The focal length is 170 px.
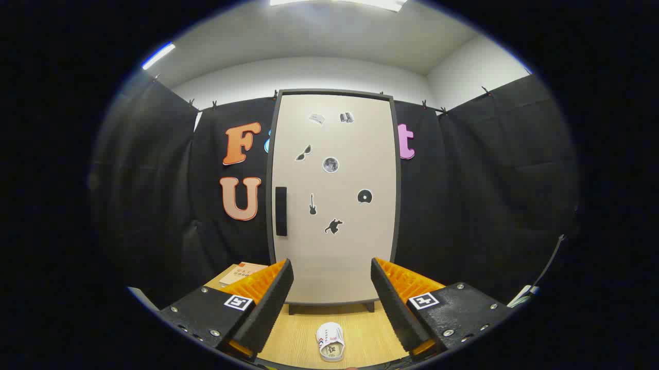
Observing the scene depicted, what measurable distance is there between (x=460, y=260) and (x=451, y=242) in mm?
193

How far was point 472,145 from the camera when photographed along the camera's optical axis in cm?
85.0

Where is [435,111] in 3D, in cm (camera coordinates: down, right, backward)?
(-80.7, 89.0, -111.6)

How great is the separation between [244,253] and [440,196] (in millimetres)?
1432

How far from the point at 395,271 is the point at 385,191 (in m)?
0.361

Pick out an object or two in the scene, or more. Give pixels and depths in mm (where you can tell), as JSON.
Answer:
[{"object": "cable", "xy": [545, 267]}, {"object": "tall beige shoe cabinet", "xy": [334, 246], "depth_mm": 443}, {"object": "book", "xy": [241, 273], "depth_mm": 572}, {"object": "small white shoe", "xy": [330, 341]}, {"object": "wooden tabletop", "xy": [301, 334]}, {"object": "black handle", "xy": [280, 211], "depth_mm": 414}]

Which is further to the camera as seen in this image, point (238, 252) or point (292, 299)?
point (238, 252)

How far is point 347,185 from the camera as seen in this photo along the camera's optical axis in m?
0.449

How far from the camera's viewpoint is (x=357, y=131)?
456 millimetres

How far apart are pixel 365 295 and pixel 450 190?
3.565 ft

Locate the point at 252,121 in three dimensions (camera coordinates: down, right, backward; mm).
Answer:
(-537, -536, -933)

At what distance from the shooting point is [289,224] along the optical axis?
43.1cm

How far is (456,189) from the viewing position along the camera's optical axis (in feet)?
3.349

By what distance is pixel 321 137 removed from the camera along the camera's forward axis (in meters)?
0.446

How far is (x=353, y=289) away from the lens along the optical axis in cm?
44.9

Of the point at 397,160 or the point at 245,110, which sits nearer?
the point at 397,160

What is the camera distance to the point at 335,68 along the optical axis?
1096mm
